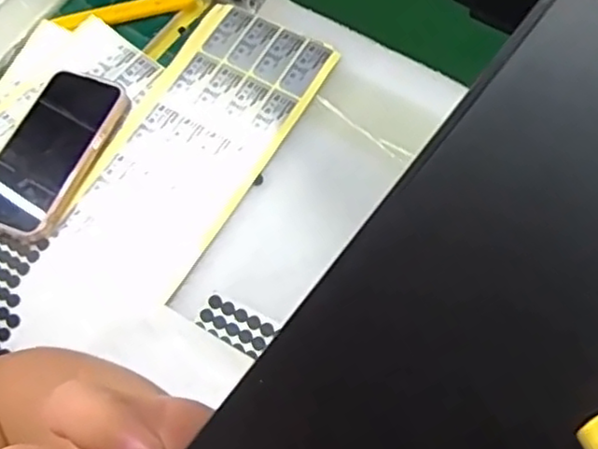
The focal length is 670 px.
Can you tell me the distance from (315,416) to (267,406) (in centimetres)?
1.0

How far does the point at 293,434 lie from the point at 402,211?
0.168ft

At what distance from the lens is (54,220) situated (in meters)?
0.521

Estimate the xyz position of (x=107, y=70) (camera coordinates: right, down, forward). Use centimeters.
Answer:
(-16.7, -13.4, 58.5)

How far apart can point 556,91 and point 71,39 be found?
0.564 metres

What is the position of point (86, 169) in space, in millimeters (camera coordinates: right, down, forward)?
(-170, -44, 537)

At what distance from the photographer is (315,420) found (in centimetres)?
13.6

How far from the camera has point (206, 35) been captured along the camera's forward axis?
589 mm

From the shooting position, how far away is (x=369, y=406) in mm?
135

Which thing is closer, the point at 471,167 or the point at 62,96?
the point at 471,167

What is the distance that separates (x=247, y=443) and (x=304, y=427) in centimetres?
1.2

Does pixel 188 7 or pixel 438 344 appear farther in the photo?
pixel 188 7

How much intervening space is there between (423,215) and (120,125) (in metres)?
0.481

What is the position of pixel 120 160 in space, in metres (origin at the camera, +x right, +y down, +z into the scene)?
(-0.145, -0.052, 0.548)

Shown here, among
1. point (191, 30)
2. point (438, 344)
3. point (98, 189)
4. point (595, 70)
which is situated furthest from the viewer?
point (191, 30)

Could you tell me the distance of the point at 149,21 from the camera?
0.606 metres

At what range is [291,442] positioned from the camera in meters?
0.136

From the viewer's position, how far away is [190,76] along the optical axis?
0.572 meters

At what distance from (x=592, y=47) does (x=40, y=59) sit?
0.567m

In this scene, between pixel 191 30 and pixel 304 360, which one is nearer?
pixel 304 360

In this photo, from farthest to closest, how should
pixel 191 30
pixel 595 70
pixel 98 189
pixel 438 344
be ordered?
pixel 191 30 > pixel 98 189 > pixel 438 344 > pixel 595 70

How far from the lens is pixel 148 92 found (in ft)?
1.895

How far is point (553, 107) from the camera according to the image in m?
0.114
